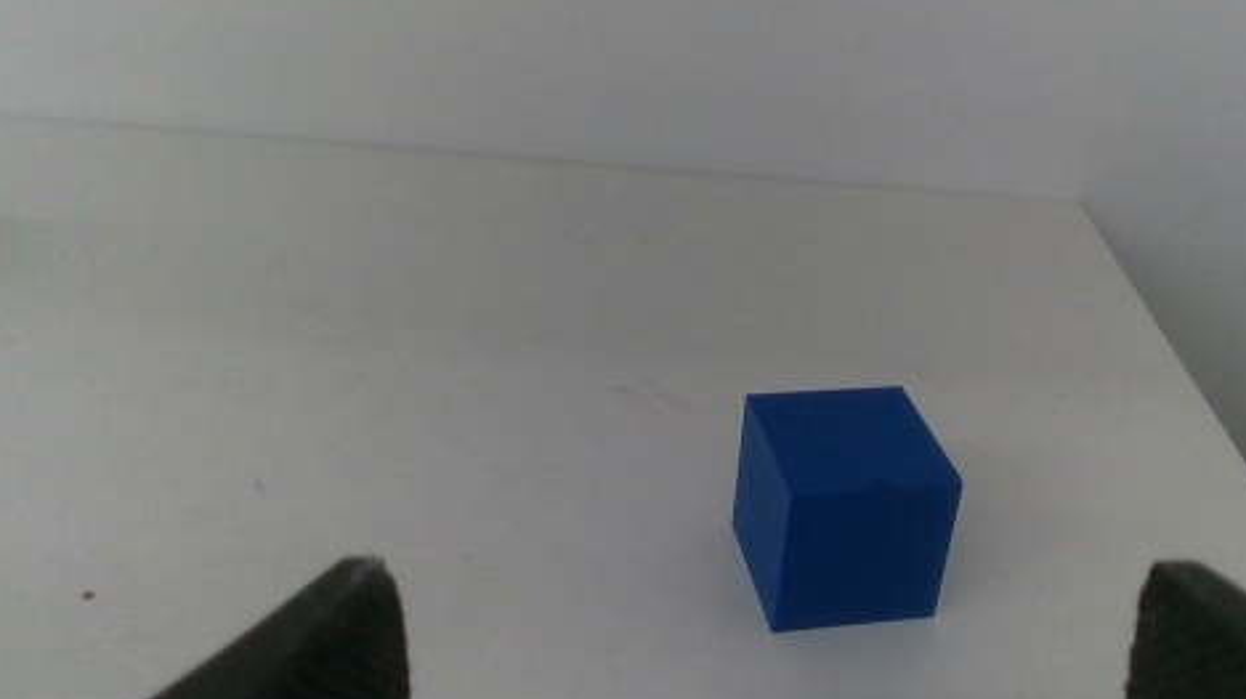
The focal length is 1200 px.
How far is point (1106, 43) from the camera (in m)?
0.62
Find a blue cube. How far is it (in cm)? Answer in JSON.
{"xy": [846, 477], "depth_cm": 33.2}
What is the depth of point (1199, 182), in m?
0.66
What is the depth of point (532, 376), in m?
0.46
